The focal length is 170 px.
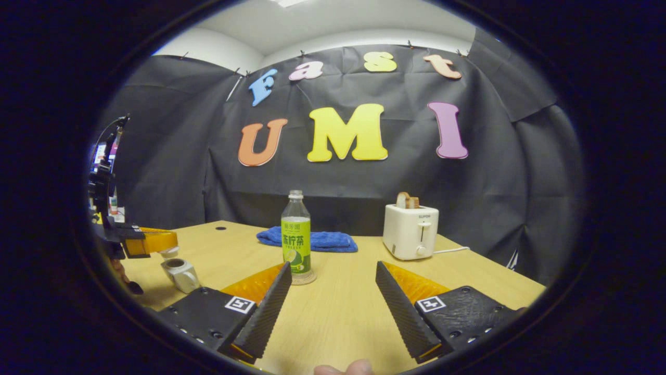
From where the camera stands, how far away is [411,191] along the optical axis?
605 millimetres

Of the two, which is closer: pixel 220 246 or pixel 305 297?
pixel 305 297

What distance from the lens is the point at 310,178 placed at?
0.730 meters

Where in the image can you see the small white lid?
(168, 254)

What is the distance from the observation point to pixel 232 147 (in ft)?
3.023

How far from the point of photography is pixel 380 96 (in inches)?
26.43

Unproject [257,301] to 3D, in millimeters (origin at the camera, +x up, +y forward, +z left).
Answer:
(-76, 72, 47)

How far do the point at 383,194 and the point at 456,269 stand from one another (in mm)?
417

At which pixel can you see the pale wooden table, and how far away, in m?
(338,313), 0.205 m

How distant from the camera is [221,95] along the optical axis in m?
0.966

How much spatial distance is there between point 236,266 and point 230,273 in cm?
4.3

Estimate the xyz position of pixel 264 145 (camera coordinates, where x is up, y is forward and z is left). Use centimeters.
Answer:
(29.4, 83.8, 39.1)

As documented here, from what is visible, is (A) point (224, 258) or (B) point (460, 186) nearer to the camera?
(A) point (224, 258)

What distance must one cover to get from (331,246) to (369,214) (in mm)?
230

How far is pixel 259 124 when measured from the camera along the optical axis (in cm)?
87.8

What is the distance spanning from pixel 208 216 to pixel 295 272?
38.39 inches

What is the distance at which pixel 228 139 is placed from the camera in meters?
0.948

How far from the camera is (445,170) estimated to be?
54.6cm

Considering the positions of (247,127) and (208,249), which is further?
(247,127)

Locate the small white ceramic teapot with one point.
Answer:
[179, 273]
